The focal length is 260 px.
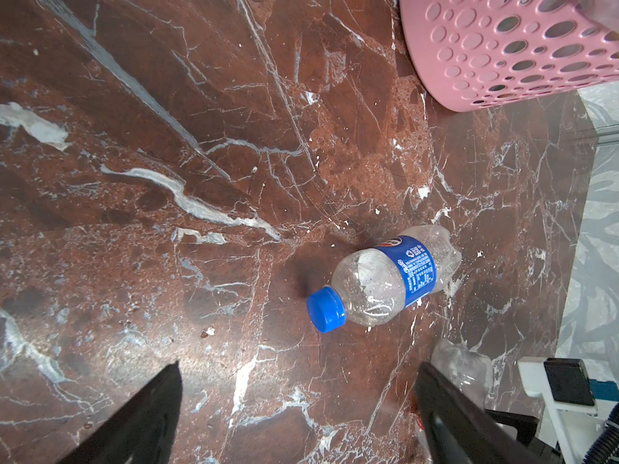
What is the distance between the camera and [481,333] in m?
0.412

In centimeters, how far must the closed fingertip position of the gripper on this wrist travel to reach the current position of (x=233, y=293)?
11.8

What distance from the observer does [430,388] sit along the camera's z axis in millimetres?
86

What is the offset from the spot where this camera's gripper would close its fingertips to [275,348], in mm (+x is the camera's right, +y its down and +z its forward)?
(-24, 42, 128)

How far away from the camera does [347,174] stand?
25.1cm

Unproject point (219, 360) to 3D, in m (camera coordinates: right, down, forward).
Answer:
(-0.069, 0.092, 0.197)

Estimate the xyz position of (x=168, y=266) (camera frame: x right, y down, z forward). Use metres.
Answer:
(-0.096, 0.022, 0.174)

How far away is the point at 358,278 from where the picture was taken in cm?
21.0

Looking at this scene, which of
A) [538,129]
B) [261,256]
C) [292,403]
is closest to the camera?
[261,256]

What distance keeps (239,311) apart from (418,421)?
0.291 m

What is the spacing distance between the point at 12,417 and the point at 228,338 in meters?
0.121

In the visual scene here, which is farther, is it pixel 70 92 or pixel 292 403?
pixel 292 403

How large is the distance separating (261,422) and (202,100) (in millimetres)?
242

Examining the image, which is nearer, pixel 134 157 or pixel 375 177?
pixel 134 157

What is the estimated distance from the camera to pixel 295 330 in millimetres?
231

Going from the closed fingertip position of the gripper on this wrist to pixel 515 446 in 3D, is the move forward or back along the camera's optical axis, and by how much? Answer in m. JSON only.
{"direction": "back", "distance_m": 0.033}

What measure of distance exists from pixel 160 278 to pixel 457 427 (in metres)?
0.173

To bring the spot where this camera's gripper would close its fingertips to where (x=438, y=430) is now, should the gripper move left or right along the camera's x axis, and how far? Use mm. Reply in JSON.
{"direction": "right", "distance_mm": 45}

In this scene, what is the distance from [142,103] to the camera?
0.524ft

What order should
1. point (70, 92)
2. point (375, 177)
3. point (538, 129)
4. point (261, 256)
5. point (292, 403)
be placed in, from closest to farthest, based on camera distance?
point (70, 92), point (261, 256), point (292, 403), point (375, 177), point (538, 129)

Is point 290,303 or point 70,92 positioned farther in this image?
point 290,303

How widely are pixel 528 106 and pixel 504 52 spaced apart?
29.8 cm

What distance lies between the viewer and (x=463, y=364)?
0.385 m

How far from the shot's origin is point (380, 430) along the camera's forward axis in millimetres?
302

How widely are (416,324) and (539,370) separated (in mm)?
111

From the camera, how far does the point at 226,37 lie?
18.4 cm

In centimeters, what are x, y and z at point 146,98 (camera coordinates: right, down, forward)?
(-10.4, -7.9, 16.1)
